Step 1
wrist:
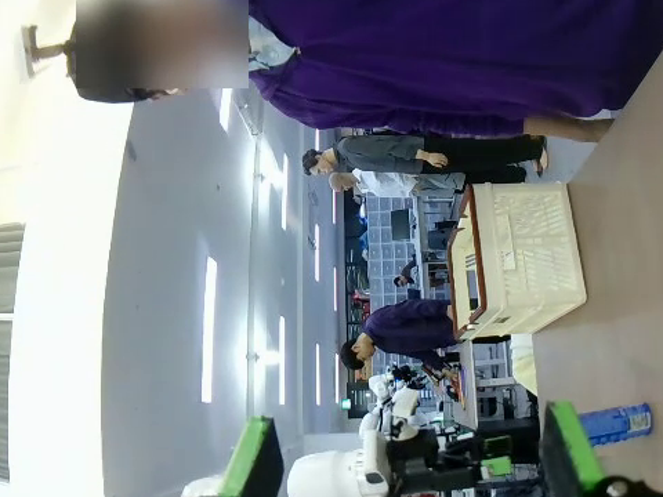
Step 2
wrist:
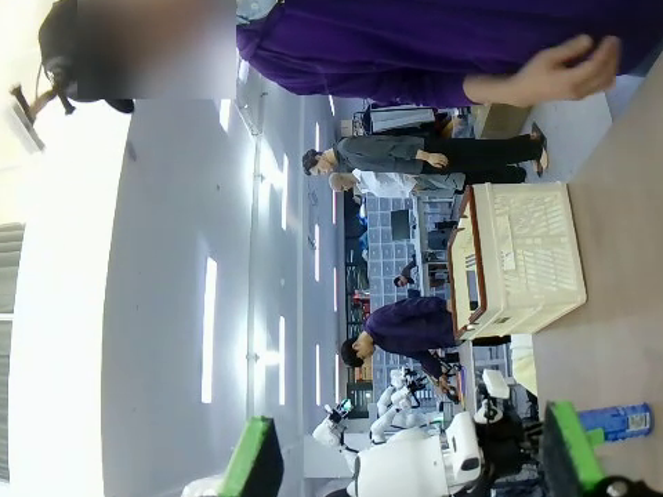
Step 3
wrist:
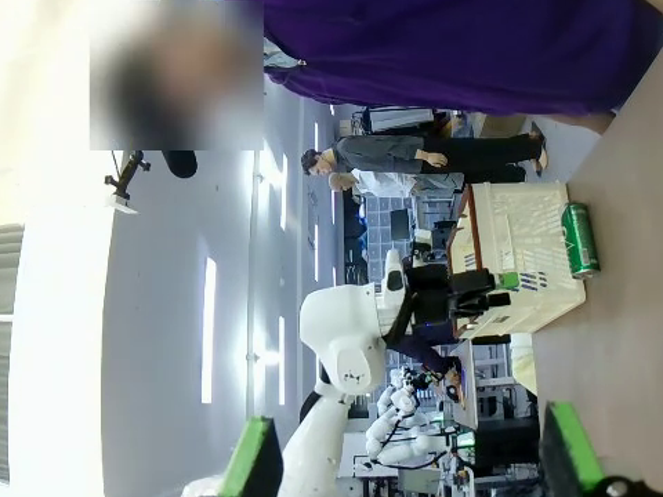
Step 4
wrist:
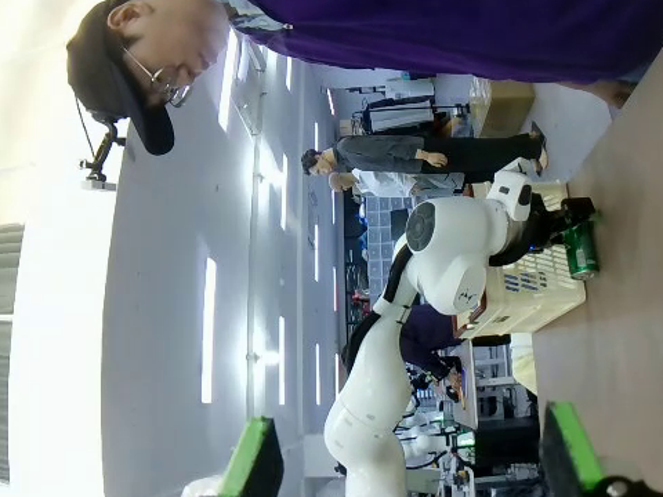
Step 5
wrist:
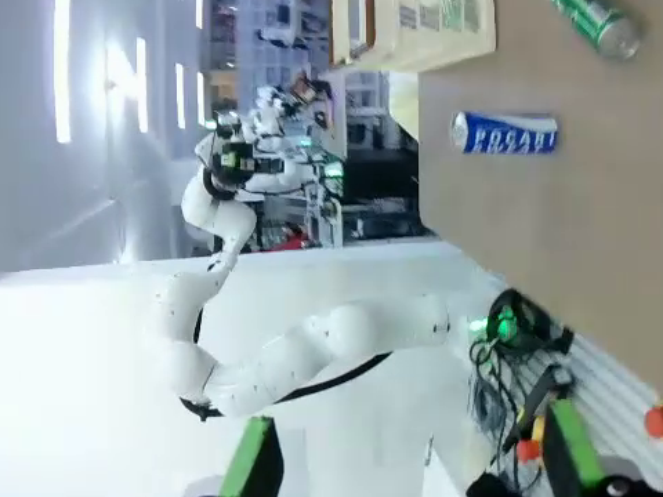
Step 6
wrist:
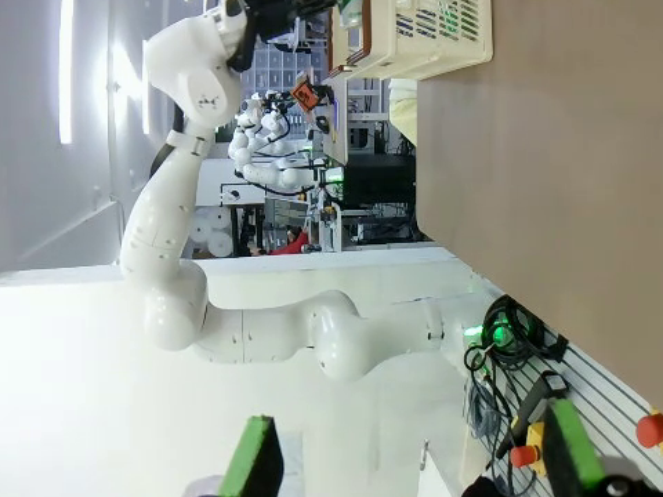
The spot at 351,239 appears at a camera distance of 11 feet.
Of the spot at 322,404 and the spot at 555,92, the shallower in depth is the spot at 555,92.
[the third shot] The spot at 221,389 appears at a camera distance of 10 feet.
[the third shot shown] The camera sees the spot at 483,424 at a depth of 9 feet.
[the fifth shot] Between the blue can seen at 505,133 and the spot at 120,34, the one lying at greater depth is the spot at 120,34.
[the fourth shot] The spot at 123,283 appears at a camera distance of 7 feet.
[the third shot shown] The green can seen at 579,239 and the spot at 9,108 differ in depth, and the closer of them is the green can seen at 579,239.
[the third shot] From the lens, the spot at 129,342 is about 7 feet away.
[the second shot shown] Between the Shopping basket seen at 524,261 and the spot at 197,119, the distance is 8 feet.
